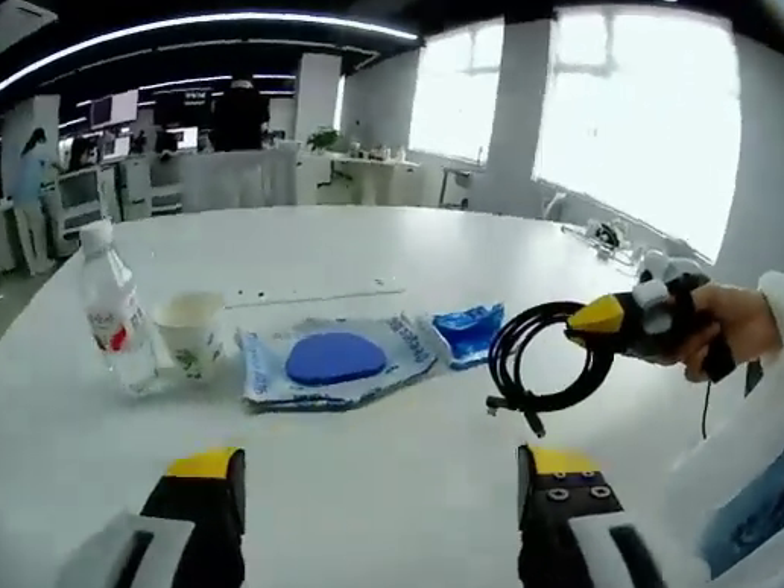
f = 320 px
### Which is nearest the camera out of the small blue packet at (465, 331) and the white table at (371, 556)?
The white table.

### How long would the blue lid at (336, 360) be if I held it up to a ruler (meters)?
About 0.109 meters.

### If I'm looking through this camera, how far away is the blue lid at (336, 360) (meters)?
About 0.338 meters.

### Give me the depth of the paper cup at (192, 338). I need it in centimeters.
About 25.1 centimeters.

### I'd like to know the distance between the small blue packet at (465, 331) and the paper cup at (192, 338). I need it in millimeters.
About 320 millimeters.

